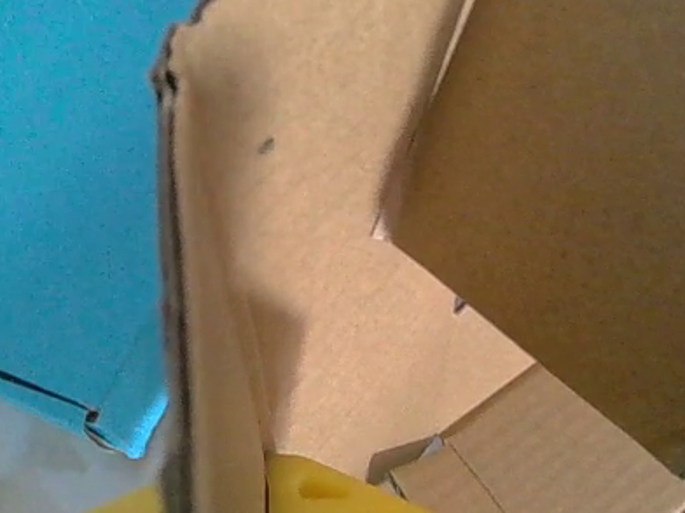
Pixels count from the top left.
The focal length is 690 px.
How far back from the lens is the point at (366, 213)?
9.1 centimeters

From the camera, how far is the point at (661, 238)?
7.8 centimeters

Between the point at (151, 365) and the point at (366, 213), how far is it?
11.9 centimeters

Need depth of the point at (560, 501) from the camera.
17.9 centimeters

